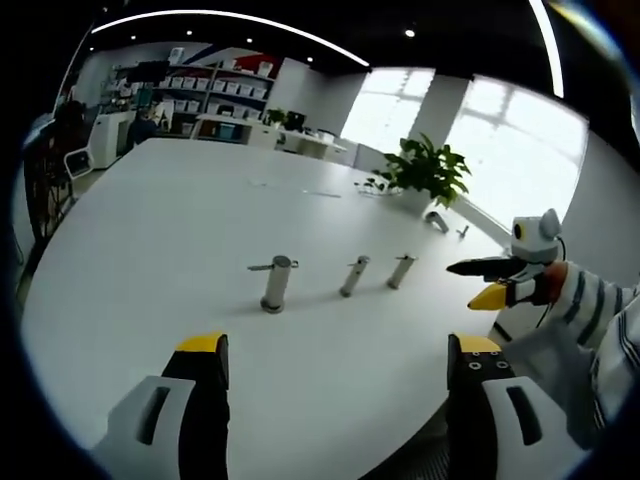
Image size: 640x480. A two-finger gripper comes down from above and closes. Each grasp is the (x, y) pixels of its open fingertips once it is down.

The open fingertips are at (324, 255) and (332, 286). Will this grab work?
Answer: No

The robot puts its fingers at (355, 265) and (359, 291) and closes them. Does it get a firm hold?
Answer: Yes

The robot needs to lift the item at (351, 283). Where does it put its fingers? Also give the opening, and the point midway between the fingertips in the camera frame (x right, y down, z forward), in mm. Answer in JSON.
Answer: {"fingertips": [[349, 268], [358, 286]], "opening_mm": 34, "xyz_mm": [26, 44, 273]}

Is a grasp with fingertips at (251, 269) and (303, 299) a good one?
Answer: Yes

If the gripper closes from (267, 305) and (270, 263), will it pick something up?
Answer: Yes

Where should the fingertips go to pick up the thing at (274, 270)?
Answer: [[239, 283], [297, 281]]

